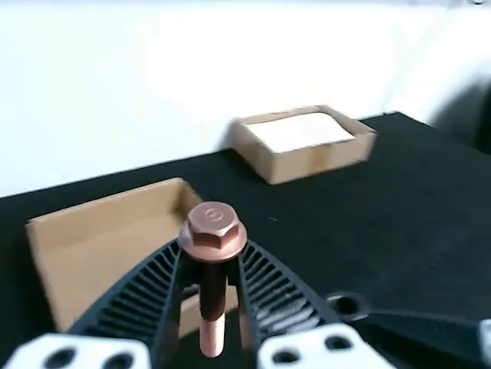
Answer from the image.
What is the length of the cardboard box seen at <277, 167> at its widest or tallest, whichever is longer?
8.0 in

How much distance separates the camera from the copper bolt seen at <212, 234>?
4.1 in

